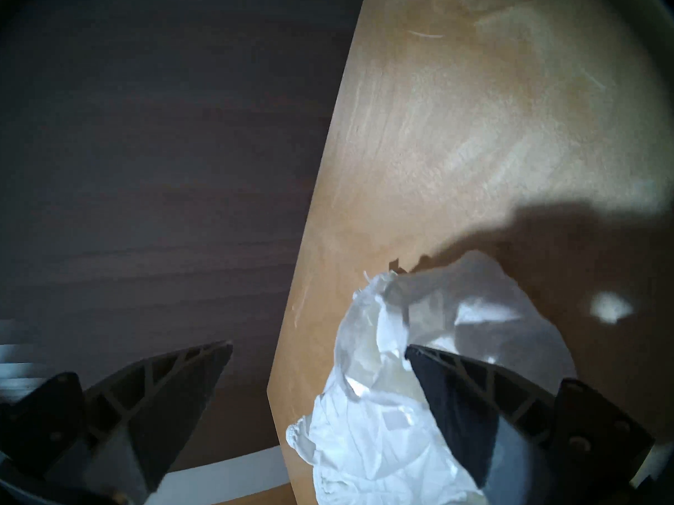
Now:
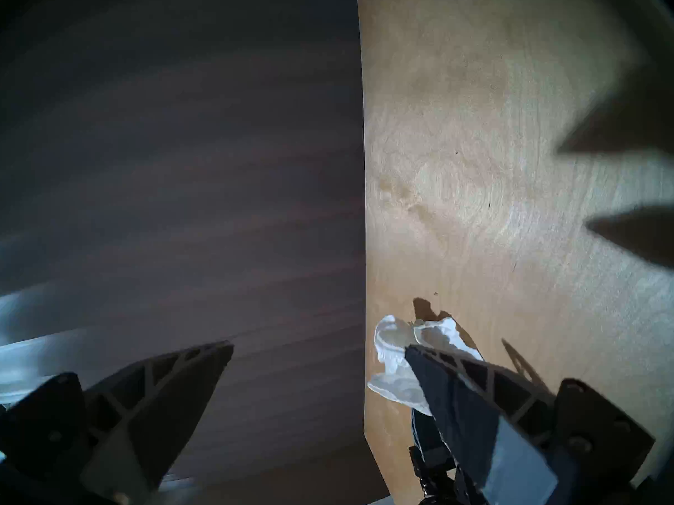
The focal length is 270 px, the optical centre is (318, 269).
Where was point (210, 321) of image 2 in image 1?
[93, 227]
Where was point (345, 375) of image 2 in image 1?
[259, 316]
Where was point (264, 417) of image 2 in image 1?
[160, 349]
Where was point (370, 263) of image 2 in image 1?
[329, 166]
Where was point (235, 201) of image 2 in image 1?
[148, 57]
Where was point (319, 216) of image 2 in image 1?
[263, 111]
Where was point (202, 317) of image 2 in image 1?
[82, 220]
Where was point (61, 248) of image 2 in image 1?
out of view
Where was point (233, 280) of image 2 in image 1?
[127, 174]
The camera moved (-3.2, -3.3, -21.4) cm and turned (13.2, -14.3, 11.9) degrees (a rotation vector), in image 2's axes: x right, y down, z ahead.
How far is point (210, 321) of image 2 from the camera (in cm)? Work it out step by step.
Match in image 1: (93, 227)
Lens distortion: too large to triangulate
Estimated depth ≈ 108.8 cm
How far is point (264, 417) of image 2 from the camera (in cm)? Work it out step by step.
Match in image 1: (160, 349)
Lens distortion: too large to triangulate
Estimated depth ≈ 154.0 cm
